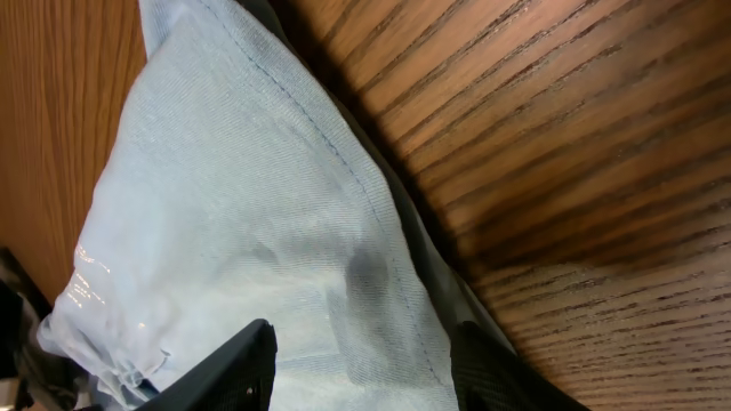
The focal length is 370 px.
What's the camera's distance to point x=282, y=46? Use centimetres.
about 9.8 cm

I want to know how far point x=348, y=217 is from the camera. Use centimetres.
about 11.3 cm

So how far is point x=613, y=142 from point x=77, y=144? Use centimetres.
about 28.5 cm

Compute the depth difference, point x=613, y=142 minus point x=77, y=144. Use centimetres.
about -16.0 cm

